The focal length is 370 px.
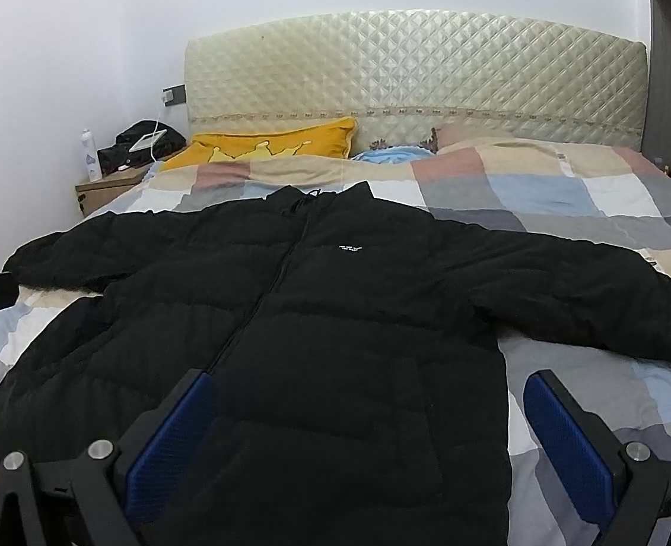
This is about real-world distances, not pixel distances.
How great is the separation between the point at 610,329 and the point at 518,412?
0.163 m

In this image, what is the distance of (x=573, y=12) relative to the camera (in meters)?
0.835

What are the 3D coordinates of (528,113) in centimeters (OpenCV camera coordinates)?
(63.0, -53.1, 100.1)

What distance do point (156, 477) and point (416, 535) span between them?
0.195 m

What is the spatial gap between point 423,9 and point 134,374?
1251 millimetres

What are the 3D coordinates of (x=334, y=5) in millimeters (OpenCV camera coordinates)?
(-25, -952, 1053)

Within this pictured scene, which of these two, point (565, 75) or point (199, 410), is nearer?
point (199, 410)

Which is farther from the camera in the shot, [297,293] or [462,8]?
[462,8]

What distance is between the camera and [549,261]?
1.409 feet

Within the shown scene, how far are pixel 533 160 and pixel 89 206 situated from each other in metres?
1.618

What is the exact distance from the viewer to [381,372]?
337mm

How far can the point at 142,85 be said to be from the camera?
55.13 inches

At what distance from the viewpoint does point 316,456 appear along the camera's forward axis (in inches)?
9.92

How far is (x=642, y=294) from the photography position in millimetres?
334

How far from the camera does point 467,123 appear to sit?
1081mm

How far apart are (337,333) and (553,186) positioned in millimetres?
694

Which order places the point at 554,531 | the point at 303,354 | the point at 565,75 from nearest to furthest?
the point at 554,531, the point at 303,354, the point at 565,75

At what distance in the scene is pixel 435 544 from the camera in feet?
0.597

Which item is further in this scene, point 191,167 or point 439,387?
point 191,167

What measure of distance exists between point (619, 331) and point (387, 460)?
12.34 inches

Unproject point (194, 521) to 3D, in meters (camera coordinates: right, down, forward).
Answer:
(-0.105, 0.176, 0.202)

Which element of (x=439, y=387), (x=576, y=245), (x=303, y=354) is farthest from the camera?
(x=576, y=245)

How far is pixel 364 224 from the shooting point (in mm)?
585
